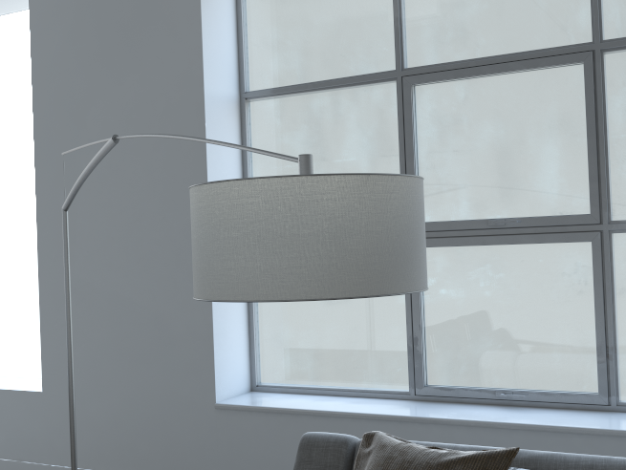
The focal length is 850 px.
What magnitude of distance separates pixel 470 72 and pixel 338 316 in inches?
503

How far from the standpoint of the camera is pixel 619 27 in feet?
60.3

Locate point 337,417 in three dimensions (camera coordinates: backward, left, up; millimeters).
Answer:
(-3848, -112, -830)

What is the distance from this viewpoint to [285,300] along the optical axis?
4.45 feet

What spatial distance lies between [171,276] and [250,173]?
289 inches

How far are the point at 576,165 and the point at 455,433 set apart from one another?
16456mm

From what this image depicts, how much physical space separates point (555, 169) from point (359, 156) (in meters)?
4.71

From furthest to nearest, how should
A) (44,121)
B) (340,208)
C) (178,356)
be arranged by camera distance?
(44,121), (178,356), (340,208)

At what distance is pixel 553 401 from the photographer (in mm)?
3712

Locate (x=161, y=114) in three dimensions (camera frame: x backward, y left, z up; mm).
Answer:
(-4302, 773, 615)

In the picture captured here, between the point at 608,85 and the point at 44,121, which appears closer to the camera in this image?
the point at 44,121

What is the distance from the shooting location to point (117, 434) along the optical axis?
14.6ft

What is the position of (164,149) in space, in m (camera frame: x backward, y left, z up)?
(-4.29, 0.75, 0.43)

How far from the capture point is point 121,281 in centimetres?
443

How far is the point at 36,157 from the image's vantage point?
15.4 ft

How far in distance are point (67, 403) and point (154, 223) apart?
3.78 feet

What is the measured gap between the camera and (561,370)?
18.2m

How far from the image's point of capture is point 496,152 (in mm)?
18106

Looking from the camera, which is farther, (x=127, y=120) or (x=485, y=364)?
(x=485, y=364)

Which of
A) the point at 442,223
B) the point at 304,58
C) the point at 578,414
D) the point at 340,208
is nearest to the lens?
the point at 340,208

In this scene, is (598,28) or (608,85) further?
(608,85)

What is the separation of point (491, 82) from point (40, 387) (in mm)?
15484

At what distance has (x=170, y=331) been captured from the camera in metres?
4.28
